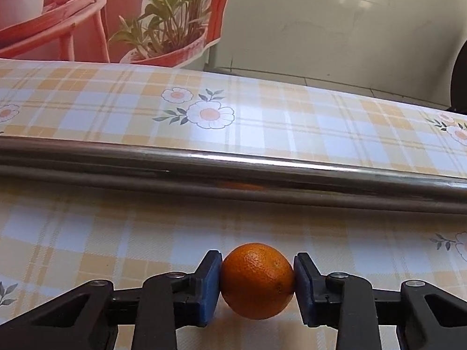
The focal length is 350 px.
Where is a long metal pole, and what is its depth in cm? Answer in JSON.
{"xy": [60, 161], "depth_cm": 18.9}
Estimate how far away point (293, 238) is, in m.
0.205
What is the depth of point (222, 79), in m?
0.330
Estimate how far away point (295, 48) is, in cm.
127.1
